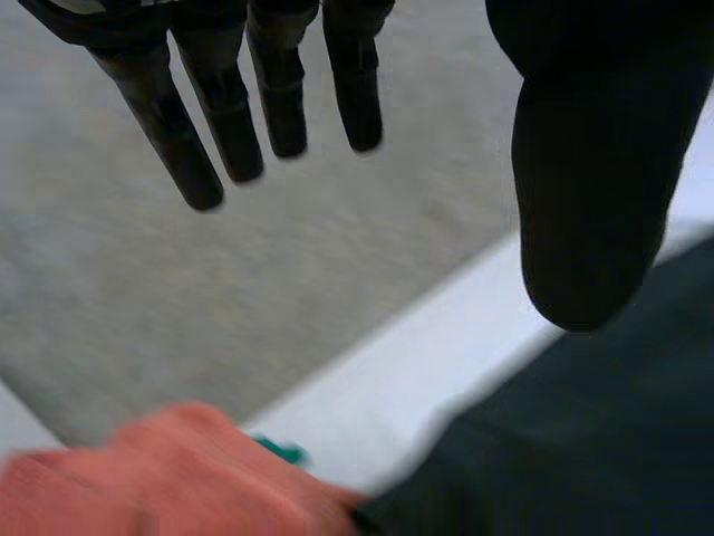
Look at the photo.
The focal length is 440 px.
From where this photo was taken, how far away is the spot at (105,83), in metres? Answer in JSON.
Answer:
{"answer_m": 0.514}
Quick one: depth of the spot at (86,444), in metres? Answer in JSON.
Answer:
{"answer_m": 0.570}
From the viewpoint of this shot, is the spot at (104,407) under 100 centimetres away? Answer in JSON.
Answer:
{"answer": true}
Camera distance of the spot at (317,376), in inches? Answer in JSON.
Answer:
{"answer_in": 25.3}
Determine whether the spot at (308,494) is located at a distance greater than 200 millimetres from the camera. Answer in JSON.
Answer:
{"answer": true}
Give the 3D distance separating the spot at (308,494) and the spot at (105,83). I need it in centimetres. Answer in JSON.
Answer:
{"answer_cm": 50.5}
